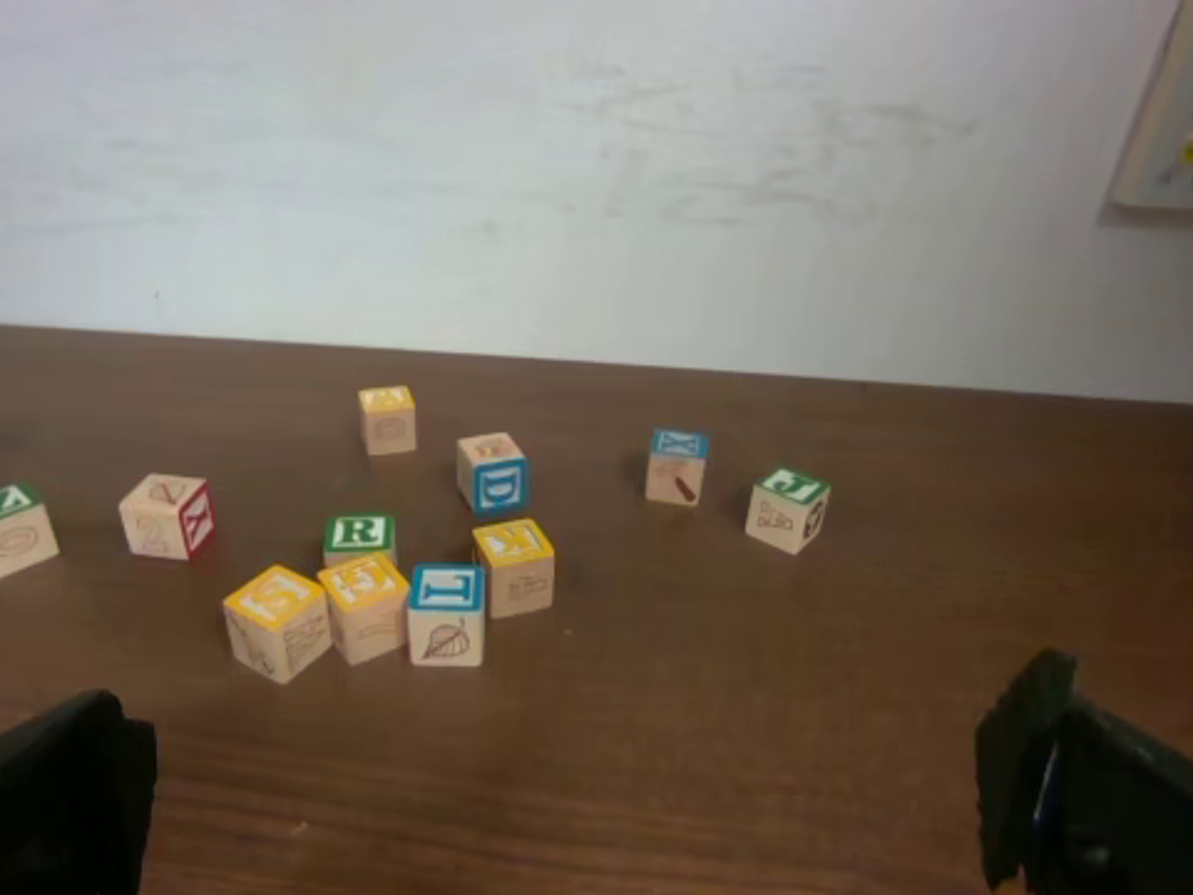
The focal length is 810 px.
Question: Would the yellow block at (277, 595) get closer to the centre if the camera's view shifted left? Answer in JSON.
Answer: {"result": "yes"}

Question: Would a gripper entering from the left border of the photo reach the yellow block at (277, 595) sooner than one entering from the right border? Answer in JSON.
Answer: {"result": "yes"}

